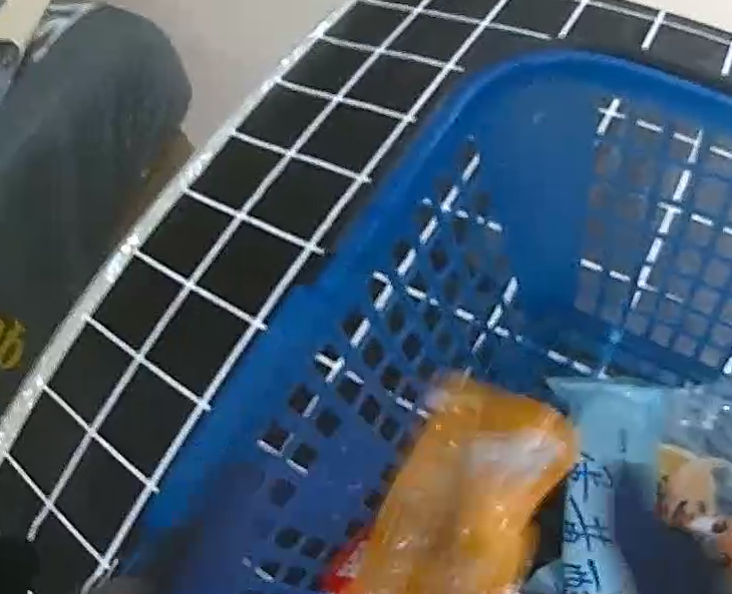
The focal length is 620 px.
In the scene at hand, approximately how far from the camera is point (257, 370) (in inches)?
5.22

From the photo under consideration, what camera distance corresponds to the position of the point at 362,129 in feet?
1.113

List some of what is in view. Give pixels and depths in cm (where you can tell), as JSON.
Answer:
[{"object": "black grid tablecloth", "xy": [389, 29], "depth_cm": 38.0}, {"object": "light blue packet", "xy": [590, 512], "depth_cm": 18.4}, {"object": "blue mesh basket", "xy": [630, 69]}, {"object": "orange snack packet", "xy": [469, 532]}]

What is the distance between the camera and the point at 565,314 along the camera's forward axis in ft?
0.815

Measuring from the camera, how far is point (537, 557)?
19.3cm

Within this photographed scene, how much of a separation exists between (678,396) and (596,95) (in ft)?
0.354

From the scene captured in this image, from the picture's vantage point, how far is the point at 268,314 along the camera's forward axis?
0.978ft

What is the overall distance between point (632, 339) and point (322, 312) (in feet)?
0.521

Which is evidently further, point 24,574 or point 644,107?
point 644,107

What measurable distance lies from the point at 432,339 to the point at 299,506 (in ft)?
0.216

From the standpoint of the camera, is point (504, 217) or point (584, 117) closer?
point (584, 117)

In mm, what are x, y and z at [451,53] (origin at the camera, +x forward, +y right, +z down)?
(354, 50, -150)

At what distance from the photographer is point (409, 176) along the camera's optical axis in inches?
5.81

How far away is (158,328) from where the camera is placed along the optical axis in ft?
1.027

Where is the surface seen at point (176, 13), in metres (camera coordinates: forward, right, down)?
(1.372, -0.486, -0.705)

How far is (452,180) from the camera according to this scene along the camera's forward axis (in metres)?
0.162

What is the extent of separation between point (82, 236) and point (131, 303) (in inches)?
11.81

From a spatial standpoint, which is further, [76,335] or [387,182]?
[76,335]
